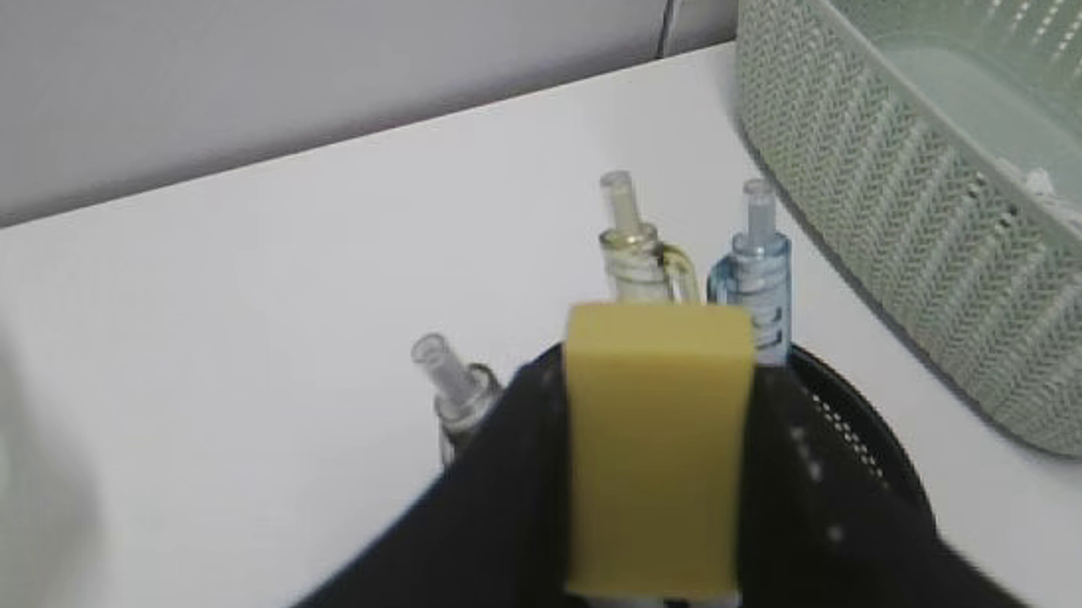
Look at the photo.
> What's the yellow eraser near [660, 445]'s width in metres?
About 0.018 m, judging by the image.
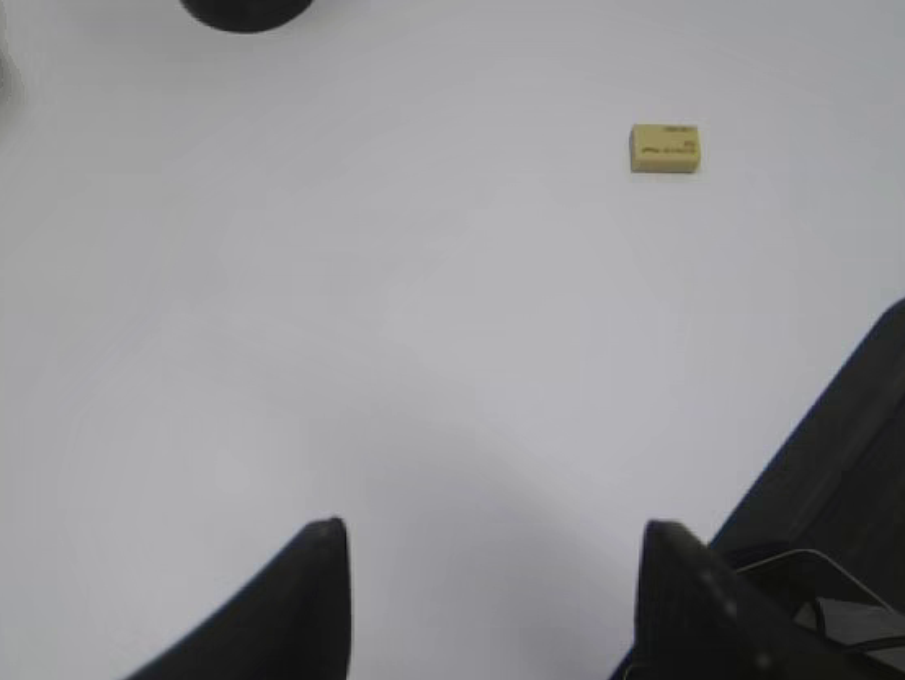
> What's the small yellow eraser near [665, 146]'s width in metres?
About 0.033 m, judging by the image.
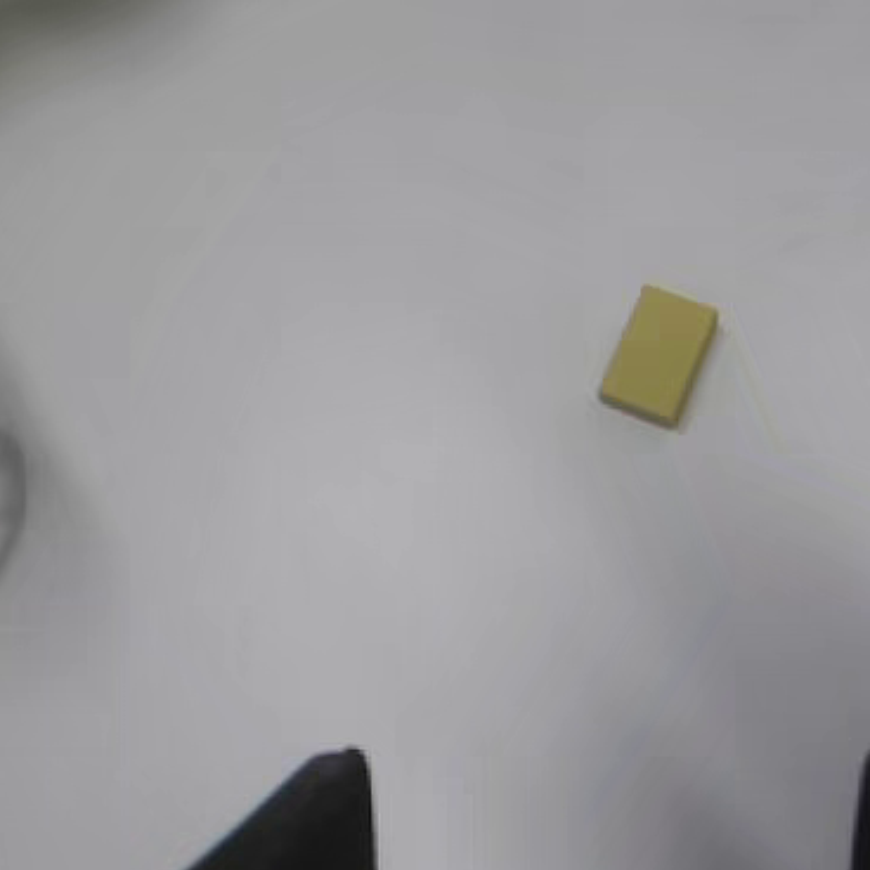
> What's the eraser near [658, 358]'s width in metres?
About 0.022 m, judging by the image.
